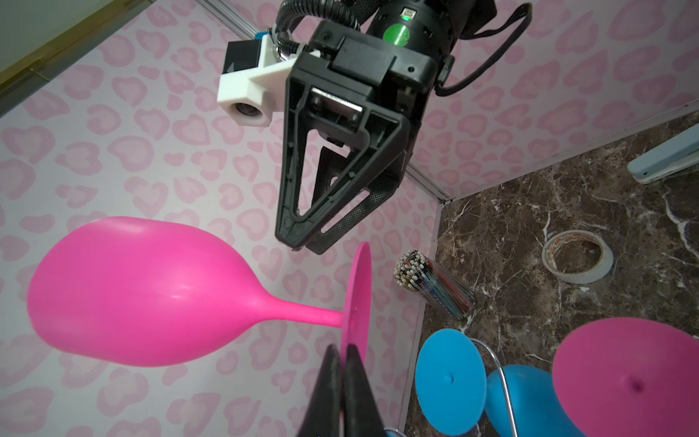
Let me know the depth of the spot at (619,407).
Its depth is about 131mm.
Please identify which of the spot at (597,325) and the spot at (510,188) is nearest the camera.
The spot at (597,325) is the nearer one.
Which is the closer of the two, the spot at (110,190) or the spot at (196,16)?
The spot at (110,190) is closer to the camera.
Can you estimate how far the spot at (403,107) is from the spot at (196,16)?
748mm or so.
